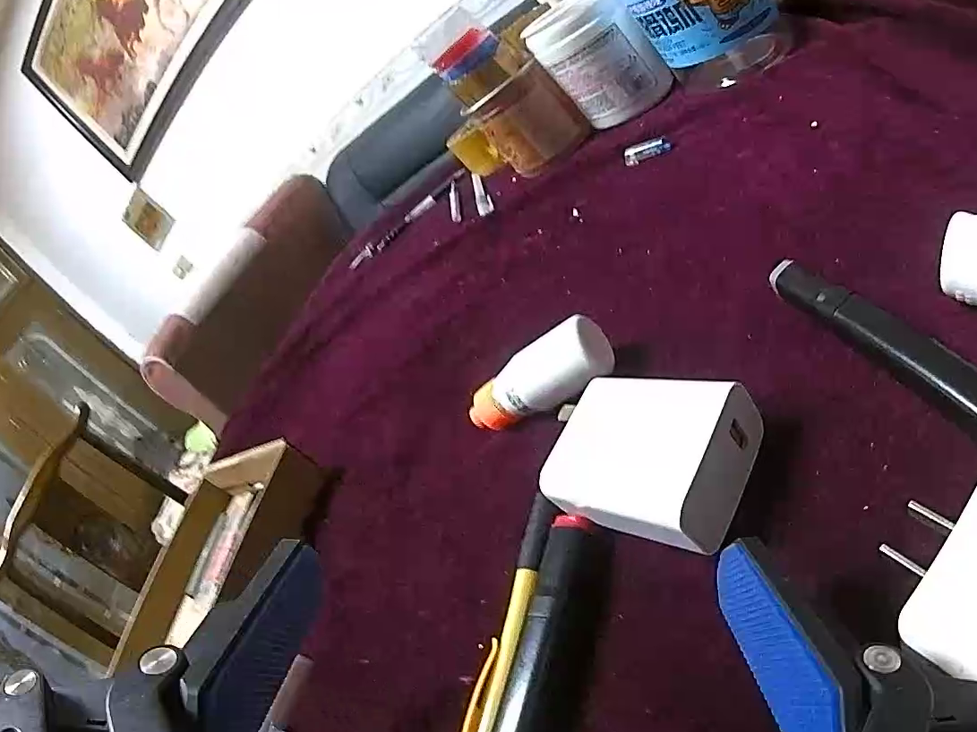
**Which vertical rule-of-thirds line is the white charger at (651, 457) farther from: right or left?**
left

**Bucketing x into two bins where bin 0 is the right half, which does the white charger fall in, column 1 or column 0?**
column 0

